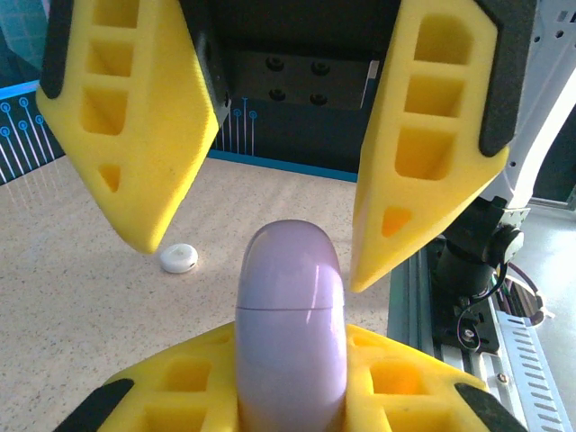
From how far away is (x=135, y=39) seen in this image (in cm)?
7.5

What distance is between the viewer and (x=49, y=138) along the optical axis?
0.718 meters

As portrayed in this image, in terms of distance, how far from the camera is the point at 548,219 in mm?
637

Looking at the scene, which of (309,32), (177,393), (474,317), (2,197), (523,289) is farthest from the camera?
(2,197)

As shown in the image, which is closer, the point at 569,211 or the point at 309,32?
the point at 309,32

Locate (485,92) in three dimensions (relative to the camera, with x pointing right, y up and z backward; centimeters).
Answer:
(3.8, 2.4, -6.7)

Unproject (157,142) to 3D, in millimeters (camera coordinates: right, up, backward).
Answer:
(-30, 17, -81)

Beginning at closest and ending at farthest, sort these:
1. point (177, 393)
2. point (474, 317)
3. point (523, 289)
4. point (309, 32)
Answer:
point (177, 393) < point (309, 32) < point (474, 317) < point (523, 289)

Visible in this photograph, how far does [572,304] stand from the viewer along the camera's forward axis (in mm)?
460

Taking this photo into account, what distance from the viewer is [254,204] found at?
2.040ft

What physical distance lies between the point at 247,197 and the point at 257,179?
72 mm

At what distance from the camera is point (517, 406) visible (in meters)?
0.334

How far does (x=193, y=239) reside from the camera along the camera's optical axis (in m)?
0.530

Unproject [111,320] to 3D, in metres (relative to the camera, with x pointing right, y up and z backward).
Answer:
(-0.202, -0.121, -0.398)

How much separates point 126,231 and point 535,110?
1.238 feet

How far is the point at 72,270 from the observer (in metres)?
0.463

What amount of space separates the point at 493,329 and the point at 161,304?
392mm

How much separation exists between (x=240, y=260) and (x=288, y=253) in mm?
441

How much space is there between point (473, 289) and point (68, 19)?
468 mm

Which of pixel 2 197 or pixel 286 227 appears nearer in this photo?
pixel 286 227

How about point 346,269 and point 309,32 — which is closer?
point 309,32

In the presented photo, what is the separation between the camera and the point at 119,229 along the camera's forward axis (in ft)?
0.245

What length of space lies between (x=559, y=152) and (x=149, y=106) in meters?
0.768
